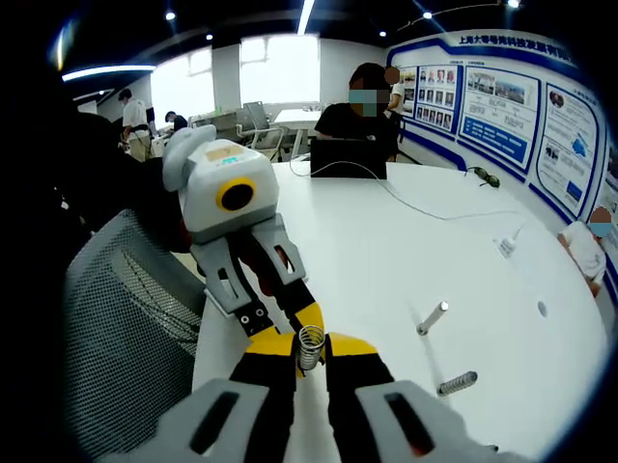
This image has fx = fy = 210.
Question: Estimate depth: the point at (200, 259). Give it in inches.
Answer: Roughly 5 in

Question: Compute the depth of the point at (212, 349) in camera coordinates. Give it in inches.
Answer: Roughly 7 in

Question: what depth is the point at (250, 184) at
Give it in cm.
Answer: Roughly 12 cm

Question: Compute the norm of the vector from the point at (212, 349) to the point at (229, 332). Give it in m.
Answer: Roughly 0.03 m

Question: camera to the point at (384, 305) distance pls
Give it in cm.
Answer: Roughly 24 cm

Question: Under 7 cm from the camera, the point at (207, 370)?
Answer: No

